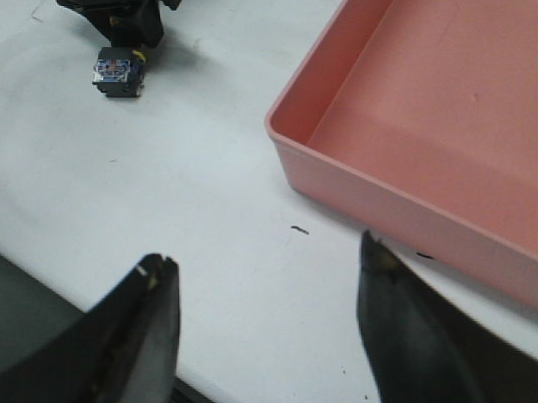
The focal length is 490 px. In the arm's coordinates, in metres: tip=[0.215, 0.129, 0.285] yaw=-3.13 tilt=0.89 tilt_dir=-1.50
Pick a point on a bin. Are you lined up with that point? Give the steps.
Bin: pixel (339, 173)
Spot straight below the gripper: (299, 387)
Gap right in the image ≈ 0.036 m
Gap up in the image ≈ 0.117 m
Image right, in the arm's axes = (cos(yaw), sin(yaw)) = (cos(-3.13), sin(-3.13)) = (-1.000, -0.012)
Image up, in the arm's axes = (-sin(yaw), cos(yaw)) = (0.012, -1.000)
Move = gap right × image right + gap up × image up = 0.036 × (-1.000, -0.012) + 0.117 × (0.012, -1.000) = (-0.035, -0.117) m
Target = tip + move = (0.215, 0.129) + (-0.035, -0.117) = (0.180, 0.012) m
Length of the move = √((-0.035)² + (-0.117)²) = 0.122 m
Lined up (within 0.02 m)? 0.122 ≥ 0.02, so no
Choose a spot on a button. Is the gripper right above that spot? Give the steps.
Button: pixel (119, 69)
Spot straight below the gripper: (299, 387)
Gap right in the image ≈ -0.147 m
Gap up in the image ≈ 0.264 m
Image right, in the arm's axes = (cos(yaw), sin(yaw)) = (cos(-3.13), sin(-3.13)) = (-1.000, -0.012)
Image up, in the arm's axes = (-sin(yaw), cos(yaw)) = (0.012, -1.000)
Move = gap right × image right + gap up × image up = -0.147 × (-1.000, -0.012) + 0.264 × (0.012, -1.000) = (0.150, -0.262) m
Target = tip + move = (0.215, 0.129) + (0.150, -0.262) = (0.365, -0.133) m
Length of the move = √(0.150² + (-0.262)²) = 0.302 m
Lined up (within 0.02 m)? 0.302 ≥ 0.02, so no
